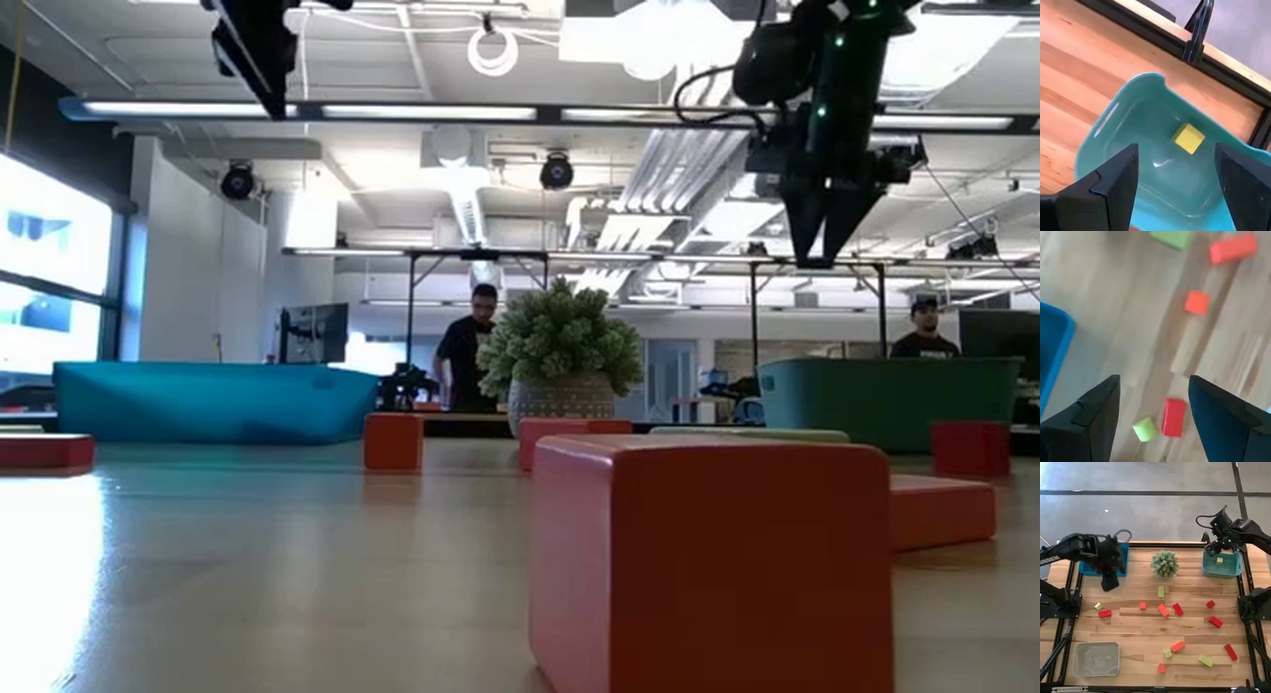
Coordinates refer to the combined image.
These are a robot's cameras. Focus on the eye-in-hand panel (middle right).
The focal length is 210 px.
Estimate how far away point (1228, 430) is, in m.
0.070
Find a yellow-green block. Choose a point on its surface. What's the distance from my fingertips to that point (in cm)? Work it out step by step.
Where the fingertips would meet: at (1158, 386), depth ≈ 11.0 cm
Yellow-green block: at (1144, 428), depth ≈ 34.8 cm
Ahead = object depth - fingertip depth = 34.8 - 11.0 = 23.8 cm
Right of the fingertips ≈ -0.1 cm
Down from the fingertips ≈ 11.3 cm
Distance = √(ahead² + right² + down²) = √(23.8² + (-0.1)² + 11.3²) = 26.3 cm
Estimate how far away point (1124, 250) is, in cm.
34.4
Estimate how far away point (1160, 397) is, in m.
0.361
